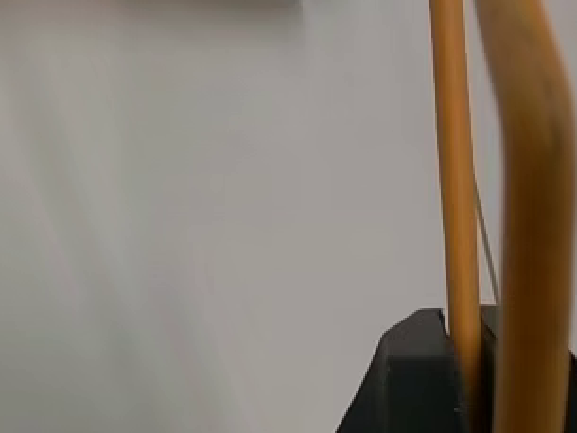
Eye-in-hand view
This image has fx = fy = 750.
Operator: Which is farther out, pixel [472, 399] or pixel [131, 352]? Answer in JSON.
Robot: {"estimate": "pixel [131, 352]"}
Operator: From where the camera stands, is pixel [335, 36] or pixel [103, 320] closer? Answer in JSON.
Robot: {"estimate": "pixel [103, 320]"}
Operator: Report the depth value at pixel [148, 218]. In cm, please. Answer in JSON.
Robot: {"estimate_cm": 22.3}
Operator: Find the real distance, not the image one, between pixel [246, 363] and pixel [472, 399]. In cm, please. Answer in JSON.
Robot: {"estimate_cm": 17.4}
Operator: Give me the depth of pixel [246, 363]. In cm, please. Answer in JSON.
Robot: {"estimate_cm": 24.0}
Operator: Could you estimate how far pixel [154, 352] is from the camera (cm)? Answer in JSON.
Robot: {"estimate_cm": 22.1}
